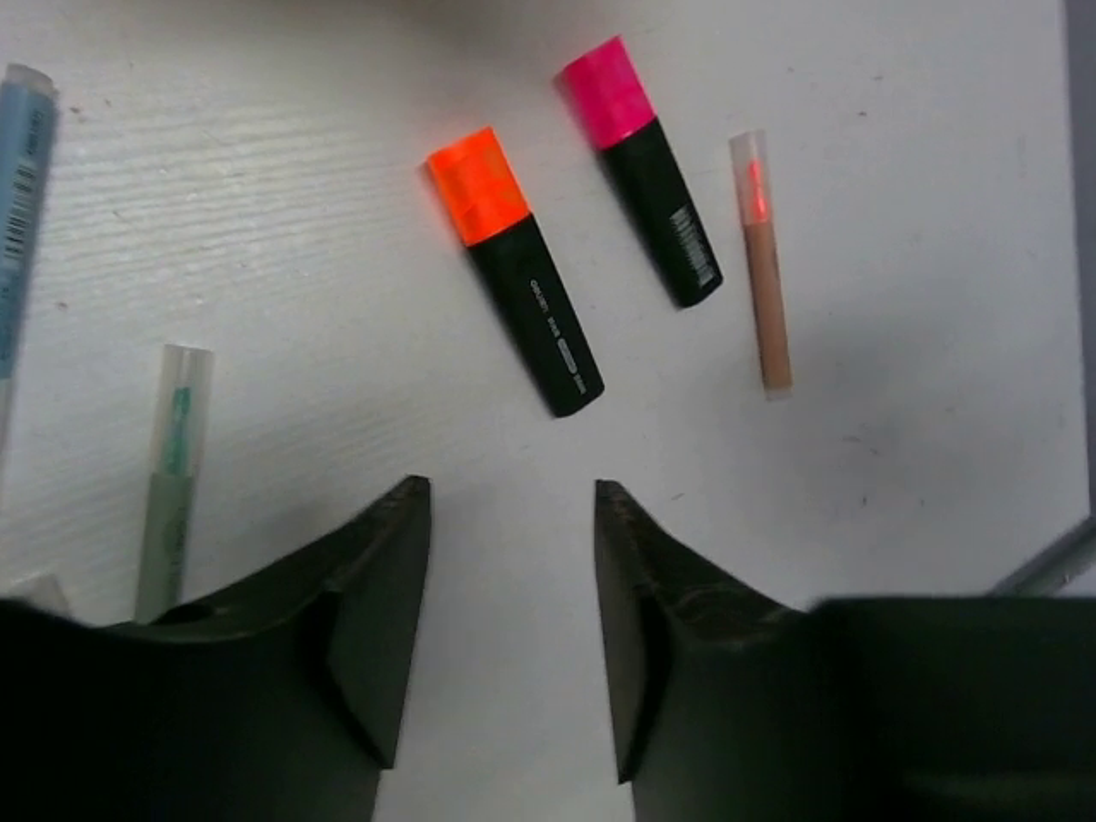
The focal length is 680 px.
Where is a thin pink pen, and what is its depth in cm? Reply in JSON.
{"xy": [761, 257], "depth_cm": 29.7}
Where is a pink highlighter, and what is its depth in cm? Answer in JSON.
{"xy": [637, 170], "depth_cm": 25.4}
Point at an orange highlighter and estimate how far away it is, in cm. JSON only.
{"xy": [514, 266], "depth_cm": 23.3}
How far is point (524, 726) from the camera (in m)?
0.272
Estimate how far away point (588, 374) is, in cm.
25.5
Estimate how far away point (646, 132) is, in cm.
25.1
